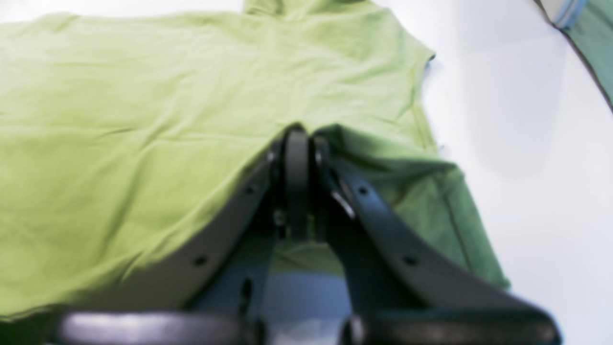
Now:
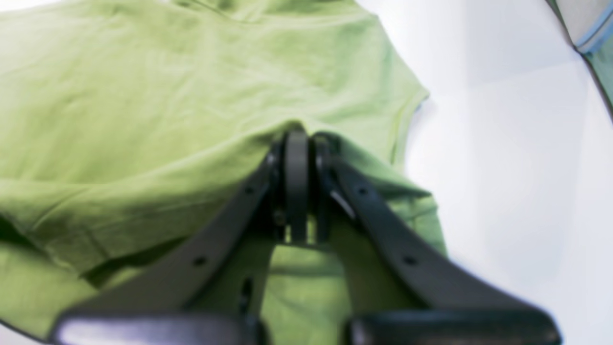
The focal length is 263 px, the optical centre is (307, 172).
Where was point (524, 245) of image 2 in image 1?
[511, 157]
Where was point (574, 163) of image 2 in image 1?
[554, 107]
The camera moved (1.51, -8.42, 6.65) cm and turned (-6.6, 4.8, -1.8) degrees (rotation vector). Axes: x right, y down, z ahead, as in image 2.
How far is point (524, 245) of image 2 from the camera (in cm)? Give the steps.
In image 1: (511, 157)
Lens distortion: small
Without the rotation = (511, 157) rotated by (6.6, -4.8, 1.8) degrees = (481, 134)
Disparity in y = 134 - 245 = -111 px
Pixels from centre = 134 - 172 = -38 px
Depth = (focal length * move down - pixels from centre * move ahead) / disparity = (263 * (-8.42) - (-38) * 6.65) / (-111) = (-2214.46 - (-252.7)) / (-111) = -1961.76 / (-111) = 17.7 cm
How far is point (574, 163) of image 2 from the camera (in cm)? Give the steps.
In image 1: (554, 107)
Lens distortion: small
Without the rotation = (554, 107) rotated by (6.6, -4.8, 1.8) degrees = (525, 87)
Disparity in y = 87 - 163 = -76 px
Pixels from centre = 87 - 172 = -85 px
Depth = (focal length * move down - pixels from centre * move ahead) / disparity = (263 * (-8.42) - (-85) * 6.65) / (-76) = (-2214.46 - (-565.25)) / (-76) = -1649.21 / (-76) = 21.7 cm
